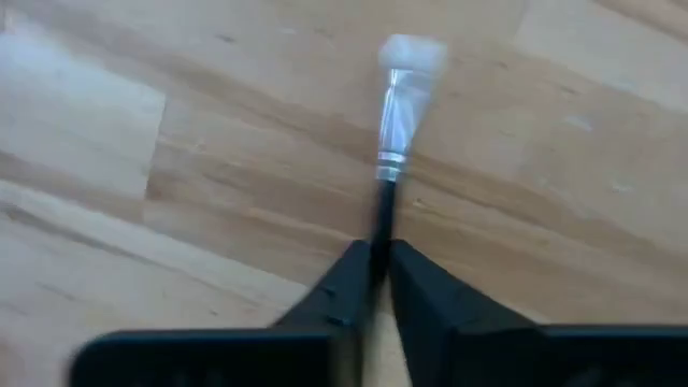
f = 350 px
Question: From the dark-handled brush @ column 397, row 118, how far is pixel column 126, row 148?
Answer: 3.0 inches.

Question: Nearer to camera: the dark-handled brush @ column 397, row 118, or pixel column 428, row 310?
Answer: Pixel column 428, row 310.

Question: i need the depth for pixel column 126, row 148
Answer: 3.9 inches.

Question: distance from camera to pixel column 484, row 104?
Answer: 3.6 inches.

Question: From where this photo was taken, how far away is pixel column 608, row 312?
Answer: 4.2 inches.

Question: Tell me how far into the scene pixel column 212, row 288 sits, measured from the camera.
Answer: 4.3 inches.

